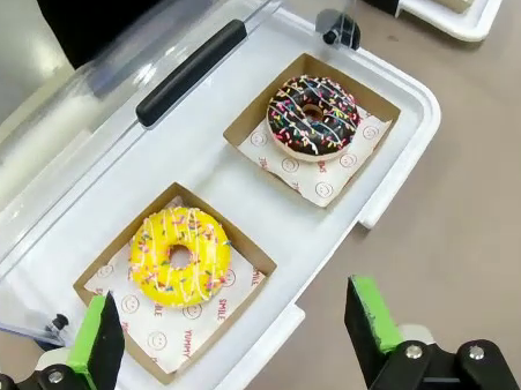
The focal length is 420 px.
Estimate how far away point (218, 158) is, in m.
0.442
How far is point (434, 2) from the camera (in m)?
0.501
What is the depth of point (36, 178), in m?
0.255
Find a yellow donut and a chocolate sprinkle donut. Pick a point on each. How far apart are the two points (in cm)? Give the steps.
Yellow donut: at (178, 287), depth ≈ 35.4 cm
Chocolate sprinkle donut: at (313, 118), depth ≈ 42.0 cm
Gap in the image plane ≈ 20.4 cm
Depth gap = 42.0 − 35.4 = 6.6 cm
Distance = √(gap in the image plane² + depth gap²) = √(20.4² + 6.6²) = 21.4 cm
